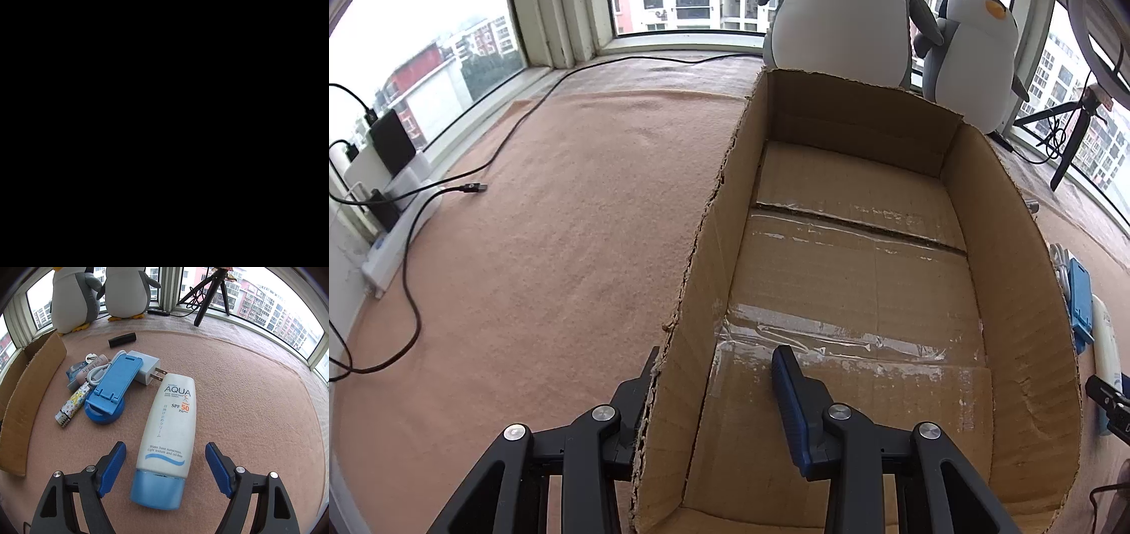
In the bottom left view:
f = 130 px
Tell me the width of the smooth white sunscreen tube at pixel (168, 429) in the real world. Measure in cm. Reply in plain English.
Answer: Edge to edge, the smooth white sunscreen tube at pixel (168, 429) spans 4.5 cm.
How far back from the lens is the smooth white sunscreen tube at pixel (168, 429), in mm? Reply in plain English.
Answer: In camera coordinates, the smooth white sunscreen tube at pixel (168, 429) has a depth of 106 mm.
